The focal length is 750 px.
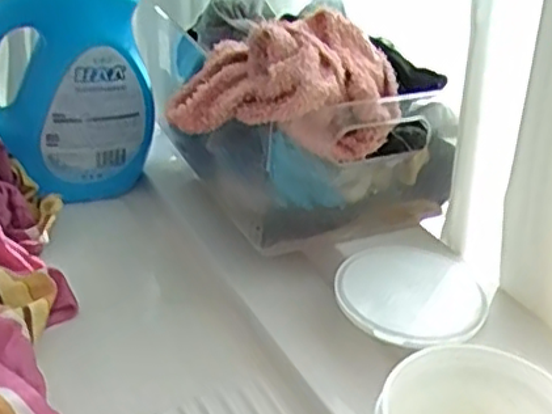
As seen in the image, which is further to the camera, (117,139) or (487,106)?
(117,139)

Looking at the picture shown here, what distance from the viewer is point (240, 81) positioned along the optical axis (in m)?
0.582

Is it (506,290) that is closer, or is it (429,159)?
(506,290)

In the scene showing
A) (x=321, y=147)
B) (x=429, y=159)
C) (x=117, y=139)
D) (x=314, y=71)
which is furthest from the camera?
(x=117, y=139)

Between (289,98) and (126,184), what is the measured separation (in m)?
0.323

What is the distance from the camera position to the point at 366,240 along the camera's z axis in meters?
0.675

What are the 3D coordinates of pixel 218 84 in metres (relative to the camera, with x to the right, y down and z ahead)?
(-0.044, -0.095, 0.584)

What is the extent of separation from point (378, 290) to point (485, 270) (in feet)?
0.422

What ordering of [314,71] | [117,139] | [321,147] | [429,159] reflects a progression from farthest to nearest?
[117,139]
[429,159]
[321,147]
[314,71]

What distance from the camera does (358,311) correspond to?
0.571m

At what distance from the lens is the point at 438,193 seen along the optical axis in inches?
27.68

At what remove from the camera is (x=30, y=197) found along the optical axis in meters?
0.736

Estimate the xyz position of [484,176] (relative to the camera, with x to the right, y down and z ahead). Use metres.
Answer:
(0.180, -0.027, 0.640)

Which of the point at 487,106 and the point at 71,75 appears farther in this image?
the point at 71,75

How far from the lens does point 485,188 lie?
0.646 meters

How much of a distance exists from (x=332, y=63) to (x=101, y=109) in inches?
11.19

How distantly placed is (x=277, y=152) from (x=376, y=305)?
14.2 cm

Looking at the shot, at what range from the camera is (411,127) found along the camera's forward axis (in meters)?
0.630

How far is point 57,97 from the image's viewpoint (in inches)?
28.99

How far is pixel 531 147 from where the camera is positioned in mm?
524

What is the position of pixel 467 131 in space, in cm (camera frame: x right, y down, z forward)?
(15.9, -6.3, 61.8)

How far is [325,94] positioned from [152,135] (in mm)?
293

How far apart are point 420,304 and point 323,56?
207mm
